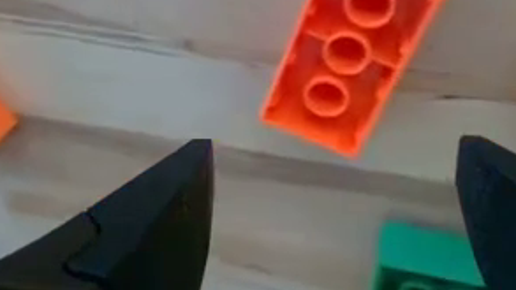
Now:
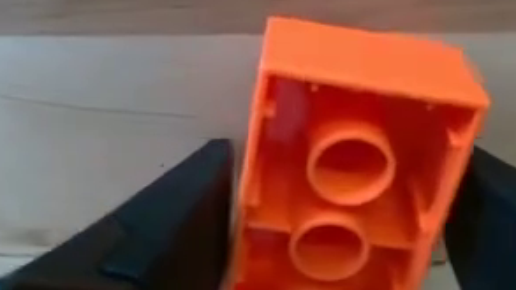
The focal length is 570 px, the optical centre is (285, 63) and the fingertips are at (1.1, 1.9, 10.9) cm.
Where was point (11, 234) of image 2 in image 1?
[174, 40]
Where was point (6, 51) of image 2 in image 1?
out of view
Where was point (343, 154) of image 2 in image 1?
out of view
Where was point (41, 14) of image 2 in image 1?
out of view
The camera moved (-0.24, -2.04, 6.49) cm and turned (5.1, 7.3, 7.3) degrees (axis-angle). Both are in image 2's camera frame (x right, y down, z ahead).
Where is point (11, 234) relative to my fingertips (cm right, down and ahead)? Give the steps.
Same point in image 1: (174, 40)
Lens distortion: small
With the camera's turn undone = (174, 40) rotated by (-5.1, -7.3, -7.3) degrees = (97, 110)
Parallax in y = 110 - 234 = -124 px
Pixels from centre = 110 - 63 = 47 px
Depth = (focal length · move down - pixels from centre · move ahead) / parallax = (570 · (-2.04) - 47 · 6.49) / (-124) = (-1162.8 - 305.03) / (-124) = -1467.83 / (-124) = 11.8 cm
Right of the camera = (x - centre x) · depth / focal length = (11 - 285) · 11.8 / 570 = -5.7 cm
Down from the camera = (y - centre y) · depth / focal length = (234 - 63) · 11.8 / 570 = 3.5 cm
Offset = (right, down, depth) - fingertips = (-5.7, 3.5, 11.8) - (1.1, 1.9, 10.9) = (-6.8, 1.6, 0.9) cm
Would closing now pinch that exact spot? no
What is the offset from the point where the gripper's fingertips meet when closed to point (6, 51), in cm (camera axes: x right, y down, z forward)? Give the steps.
Same point in image 1: out of view, so can't triangulate
Depth by eye ≈ 9.8 cm
Right of the camera = (x - centre x) · depth / focal length = (6 - 285) · 9.8 / 570 = -4.8 cm
Down from the camera = (y - centre y) · depth / focal length = (51 - 63) · 9.8 / 570 = -0.2 cm
Offset = (right, down, depth) - fingertips = (-4.8, -0.2, 9.8) - (1.1, 1.9, 10.9) = (-5.9, -2.1, -1.1) cm
Would closing now pinch that exact spot? no
